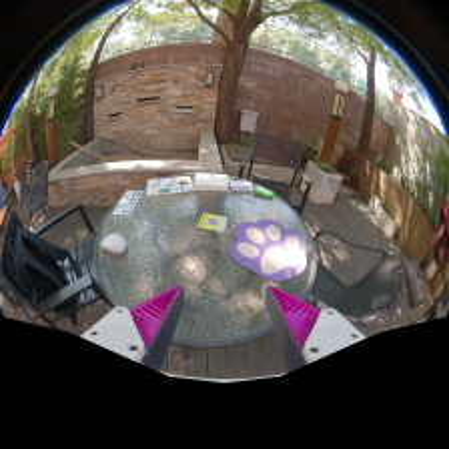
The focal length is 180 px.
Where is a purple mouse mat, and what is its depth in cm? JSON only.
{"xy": [269, 247], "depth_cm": 54.8}
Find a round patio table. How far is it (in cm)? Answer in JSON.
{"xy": [191, 271], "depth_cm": 44.9}
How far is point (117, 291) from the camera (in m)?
0.36
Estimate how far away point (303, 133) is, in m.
3.41
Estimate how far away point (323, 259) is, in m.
1.53
